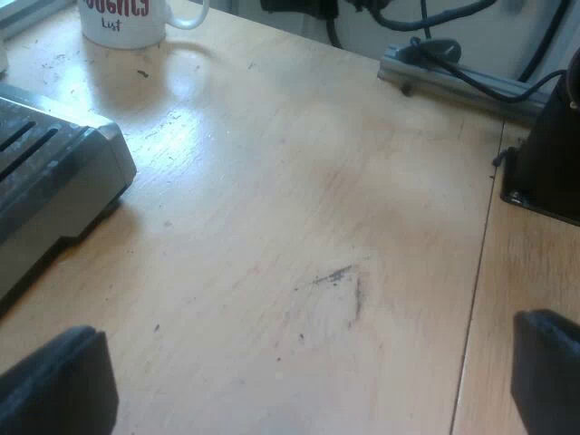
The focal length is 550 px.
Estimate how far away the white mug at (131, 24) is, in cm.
52.7
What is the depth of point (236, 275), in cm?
35.6
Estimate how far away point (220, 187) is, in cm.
41.2
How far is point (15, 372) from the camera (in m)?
0.096
